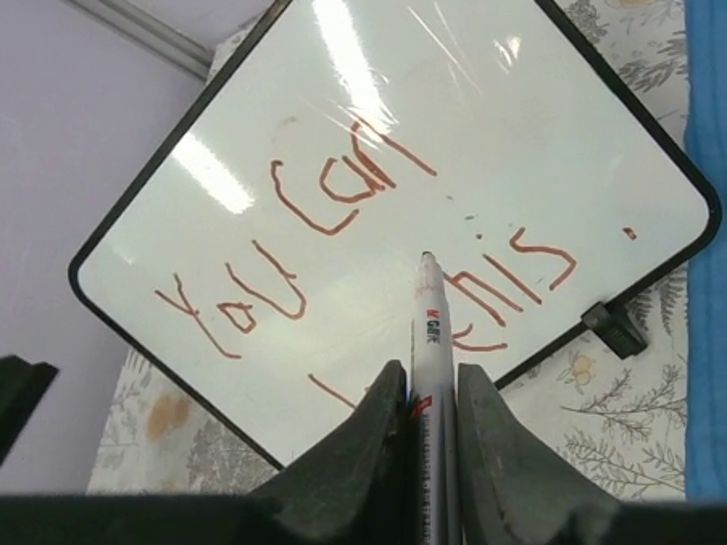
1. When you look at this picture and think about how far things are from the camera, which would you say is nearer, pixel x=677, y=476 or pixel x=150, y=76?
pixel x=677, y=476
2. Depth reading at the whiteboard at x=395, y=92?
31.5cm
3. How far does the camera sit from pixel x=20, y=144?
80.0cm
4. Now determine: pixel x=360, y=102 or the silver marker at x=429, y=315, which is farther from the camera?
pixel x=360, y=102
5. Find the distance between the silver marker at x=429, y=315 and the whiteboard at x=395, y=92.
16.9cm
